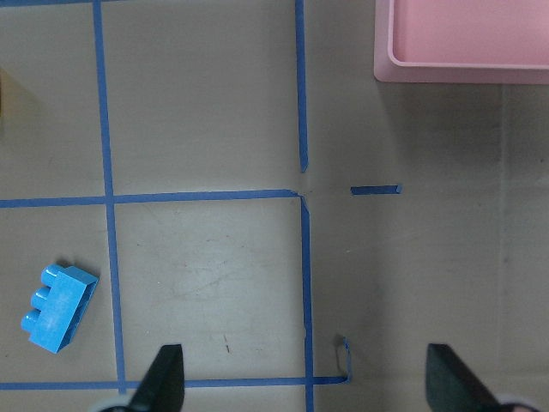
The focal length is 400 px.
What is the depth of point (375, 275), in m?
0.492
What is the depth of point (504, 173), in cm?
47.9
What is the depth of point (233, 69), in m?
0.475
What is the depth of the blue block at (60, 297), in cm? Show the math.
Physical size ≈ 10.0 cm
Opposite edges: (39, 345), (74, 267)
Apparent size = √((74 − 39)² + (345 − 267)²) = 85 px
Distance = focal length × physical size / apparent size = 400 × 10.0 / 85 = 47.1 cm
